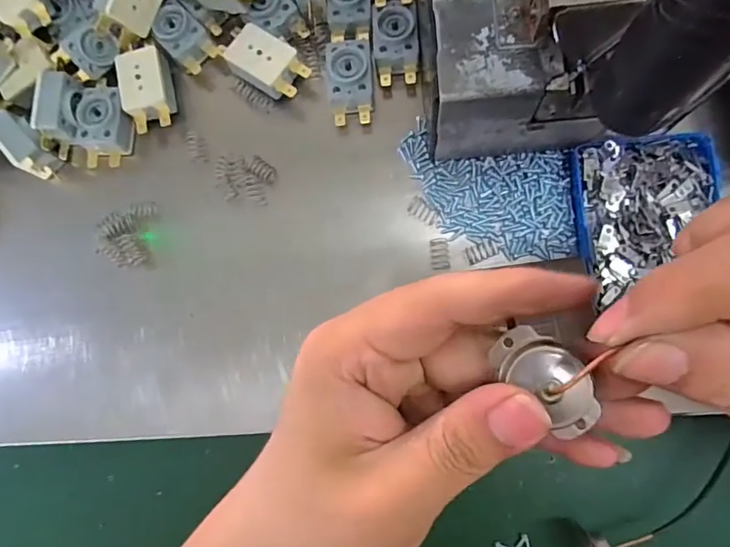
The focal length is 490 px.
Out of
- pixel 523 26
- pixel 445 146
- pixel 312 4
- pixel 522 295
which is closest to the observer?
pixel 522 295

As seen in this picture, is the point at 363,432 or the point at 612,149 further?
the point at 612,149

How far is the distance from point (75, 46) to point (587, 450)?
0.345m

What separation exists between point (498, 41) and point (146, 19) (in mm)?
215

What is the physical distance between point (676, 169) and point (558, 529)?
0.208m

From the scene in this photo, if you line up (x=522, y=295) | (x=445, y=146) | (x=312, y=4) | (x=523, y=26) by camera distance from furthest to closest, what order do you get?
1. (x=312, y=4)
2. (x=445, y=146)
3. (x=523, y=26)
4. (x=522, y=295)

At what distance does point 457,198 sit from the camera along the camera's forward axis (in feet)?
0.919

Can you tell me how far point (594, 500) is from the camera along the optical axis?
275 mm

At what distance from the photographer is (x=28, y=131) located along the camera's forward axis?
29.3cm

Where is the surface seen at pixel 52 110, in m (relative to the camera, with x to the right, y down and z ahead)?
(-0.187, -0.098, 0.293)

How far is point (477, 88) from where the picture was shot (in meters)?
0.209

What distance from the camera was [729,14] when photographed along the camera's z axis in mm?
125

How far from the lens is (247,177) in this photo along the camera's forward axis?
293mm

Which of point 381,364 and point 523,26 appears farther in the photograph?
point 523,26

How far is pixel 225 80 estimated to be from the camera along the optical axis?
0.326 meters

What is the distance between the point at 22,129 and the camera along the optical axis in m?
0.293

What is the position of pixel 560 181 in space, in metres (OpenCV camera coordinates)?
(0.109, -0.051, 0.272)

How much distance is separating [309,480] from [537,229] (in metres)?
0.186

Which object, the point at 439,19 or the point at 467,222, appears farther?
the point at 467,222

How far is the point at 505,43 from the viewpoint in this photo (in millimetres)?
209

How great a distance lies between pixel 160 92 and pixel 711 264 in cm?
29.2

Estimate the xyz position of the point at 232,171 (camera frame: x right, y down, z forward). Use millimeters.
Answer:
(-80, -61, 296)

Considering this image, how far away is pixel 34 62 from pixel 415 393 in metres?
0.317
